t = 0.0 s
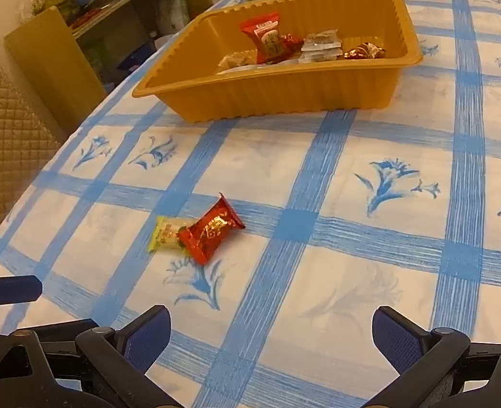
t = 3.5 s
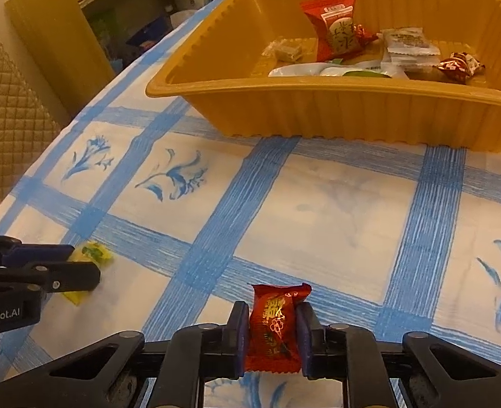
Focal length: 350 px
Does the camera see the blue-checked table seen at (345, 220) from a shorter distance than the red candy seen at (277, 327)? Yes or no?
No
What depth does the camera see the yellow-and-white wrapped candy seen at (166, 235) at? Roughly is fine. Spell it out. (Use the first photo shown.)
Twenty-eight centimetres
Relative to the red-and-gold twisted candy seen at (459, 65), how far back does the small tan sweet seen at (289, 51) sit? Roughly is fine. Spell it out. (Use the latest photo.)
Eight centimetres
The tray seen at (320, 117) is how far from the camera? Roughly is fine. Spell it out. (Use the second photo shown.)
Twenty-three centimetres
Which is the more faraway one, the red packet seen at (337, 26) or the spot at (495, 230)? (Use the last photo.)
The red packet seen at (337, 26)
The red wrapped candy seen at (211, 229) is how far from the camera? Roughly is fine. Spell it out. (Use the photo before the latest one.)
Twenty-six centimetres
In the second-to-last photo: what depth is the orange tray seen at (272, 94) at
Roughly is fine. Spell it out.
Thirty-two centimetres
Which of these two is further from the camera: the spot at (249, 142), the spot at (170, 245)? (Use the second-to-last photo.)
The spot at (249, 142)
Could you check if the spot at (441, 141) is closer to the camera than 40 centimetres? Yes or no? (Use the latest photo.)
Yes
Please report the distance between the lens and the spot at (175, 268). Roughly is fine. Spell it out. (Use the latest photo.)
Twenty-two centimetres
